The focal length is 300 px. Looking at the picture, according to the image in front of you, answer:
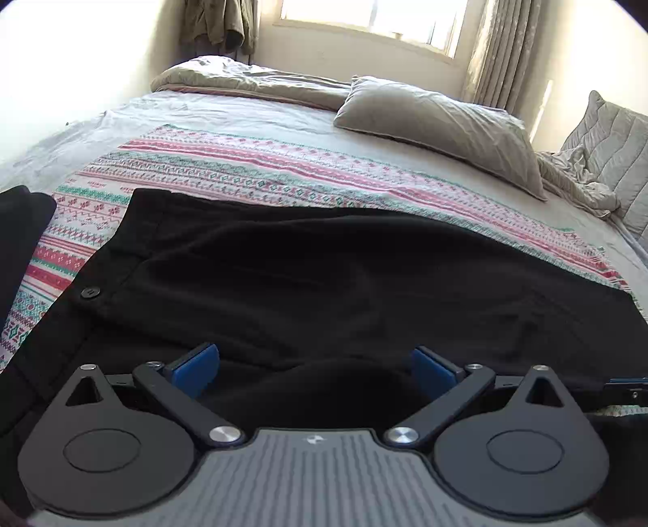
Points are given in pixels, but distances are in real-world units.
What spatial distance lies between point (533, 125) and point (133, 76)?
2774 mm

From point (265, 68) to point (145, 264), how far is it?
53.65 inches

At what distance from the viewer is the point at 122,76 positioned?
117.2 centimetres

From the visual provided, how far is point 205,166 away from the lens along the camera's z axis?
1.299 ft

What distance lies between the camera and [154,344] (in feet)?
0.552

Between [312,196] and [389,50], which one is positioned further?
[389,50]

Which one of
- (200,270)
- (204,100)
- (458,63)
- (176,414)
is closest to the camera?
(176,414)

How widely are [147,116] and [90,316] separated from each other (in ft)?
2.111

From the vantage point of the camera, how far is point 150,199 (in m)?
0.272

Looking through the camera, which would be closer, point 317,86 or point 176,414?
point 176,414

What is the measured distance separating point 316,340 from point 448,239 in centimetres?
22.5

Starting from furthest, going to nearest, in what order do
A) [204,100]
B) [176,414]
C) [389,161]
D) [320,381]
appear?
[204,100], [389,161], [320,381], [176,414]

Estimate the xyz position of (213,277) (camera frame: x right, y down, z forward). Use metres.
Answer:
(-0.081, 0.000, 0.231)

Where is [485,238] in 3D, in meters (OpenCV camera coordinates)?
(0.227, -0.051, 0.354)

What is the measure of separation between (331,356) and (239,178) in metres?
0.288

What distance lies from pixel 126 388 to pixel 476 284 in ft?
1.070

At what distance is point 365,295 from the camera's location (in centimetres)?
25.0

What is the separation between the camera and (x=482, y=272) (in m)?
0.318

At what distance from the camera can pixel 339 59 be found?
181.9cm

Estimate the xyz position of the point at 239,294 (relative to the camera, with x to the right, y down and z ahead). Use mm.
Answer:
(-59, 13, 227)

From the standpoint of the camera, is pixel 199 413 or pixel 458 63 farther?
pixel 458 63

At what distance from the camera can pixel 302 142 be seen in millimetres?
554

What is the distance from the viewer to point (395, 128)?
69.2 cm
